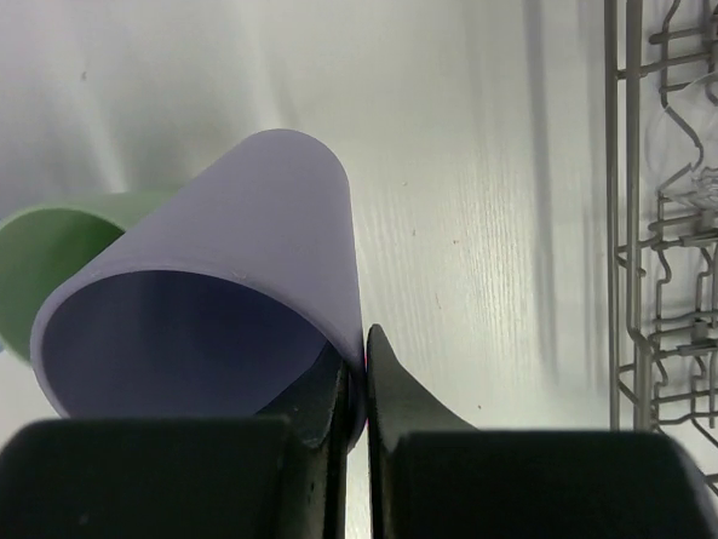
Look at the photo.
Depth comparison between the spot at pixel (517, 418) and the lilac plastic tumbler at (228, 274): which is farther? the spot at pixel (517, 418)
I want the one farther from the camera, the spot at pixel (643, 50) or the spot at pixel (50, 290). the spot at pixel (643, 50)
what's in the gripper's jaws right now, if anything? a lilac cup
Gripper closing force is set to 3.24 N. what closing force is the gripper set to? 3.24 N
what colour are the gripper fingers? black
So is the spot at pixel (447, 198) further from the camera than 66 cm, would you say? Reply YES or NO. NO
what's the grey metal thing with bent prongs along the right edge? a wire dish rack
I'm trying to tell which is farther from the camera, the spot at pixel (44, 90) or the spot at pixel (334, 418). the spot at pixel (44, 90)
